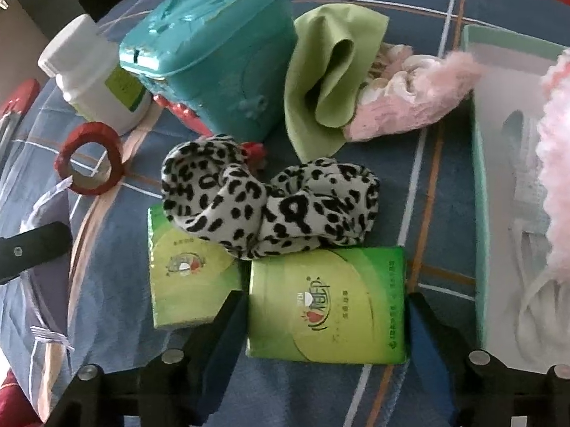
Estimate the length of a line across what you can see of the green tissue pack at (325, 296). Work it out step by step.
True size ~ 4.5 cm
Endpoints: (325, 249), (326, 363)
Size in pixels = sqrt((326 - 325)**2 + (363 - 249)**2) = 114 px
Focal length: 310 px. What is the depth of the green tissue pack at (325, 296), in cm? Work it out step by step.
Distance = focal length * true size / size in pixels = 310 * 4.5 / 114 = 12.2 cm
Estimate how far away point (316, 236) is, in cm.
11.8
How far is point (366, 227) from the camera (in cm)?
13.3
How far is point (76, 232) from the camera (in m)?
0.18
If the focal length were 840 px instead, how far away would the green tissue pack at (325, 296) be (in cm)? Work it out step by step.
Distance = focal length * true size / size in pixels = 840 * 4.5 / 114 = 33.2 cm
